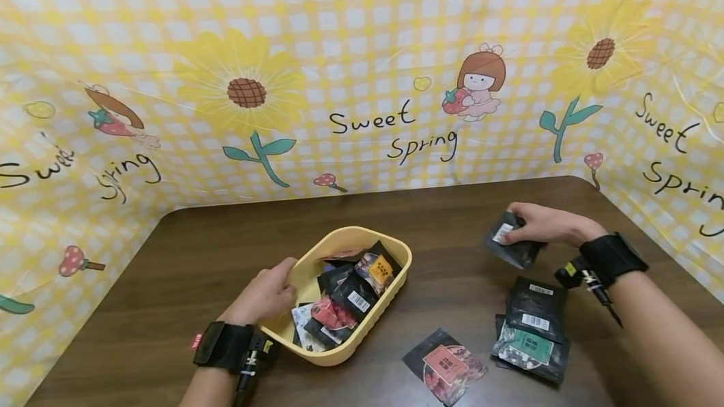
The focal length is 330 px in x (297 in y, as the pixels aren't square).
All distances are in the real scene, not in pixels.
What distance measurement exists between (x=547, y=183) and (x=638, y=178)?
8.13 inches

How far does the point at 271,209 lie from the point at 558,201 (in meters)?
0.67

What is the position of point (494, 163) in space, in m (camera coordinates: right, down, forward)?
(0.307, -0.103, 0.750)

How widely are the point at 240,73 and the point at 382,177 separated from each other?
37.7cm

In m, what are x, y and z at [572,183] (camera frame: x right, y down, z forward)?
(0.513, -0.055, 0.772)

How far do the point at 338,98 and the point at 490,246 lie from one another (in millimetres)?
374

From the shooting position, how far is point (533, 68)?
1.906 feet

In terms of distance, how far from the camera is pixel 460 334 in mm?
478

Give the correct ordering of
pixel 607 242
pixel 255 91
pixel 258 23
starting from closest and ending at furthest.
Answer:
pixel 607 242 < pixel 258 23 < pixel 255 91

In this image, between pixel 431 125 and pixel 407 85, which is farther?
pixel 431 125

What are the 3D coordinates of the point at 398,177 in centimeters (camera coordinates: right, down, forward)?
(8.8, -6.8, 77.8)

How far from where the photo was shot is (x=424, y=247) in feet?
2.06

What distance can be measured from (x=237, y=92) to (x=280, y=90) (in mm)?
64

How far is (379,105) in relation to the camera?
606 millimetres

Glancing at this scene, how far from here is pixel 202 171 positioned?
0.68 meters

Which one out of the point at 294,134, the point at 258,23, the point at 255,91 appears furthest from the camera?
the point at 294,134

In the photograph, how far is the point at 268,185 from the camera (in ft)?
2.50

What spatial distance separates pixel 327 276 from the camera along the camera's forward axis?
1.675 feet

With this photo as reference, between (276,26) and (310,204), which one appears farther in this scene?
(310,204)

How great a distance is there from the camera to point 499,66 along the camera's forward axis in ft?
1.89

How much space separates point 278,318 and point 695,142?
69.9cm

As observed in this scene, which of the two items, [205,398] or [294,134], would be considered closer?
[205,398]

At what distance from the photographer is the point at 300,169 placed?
2.337 ft
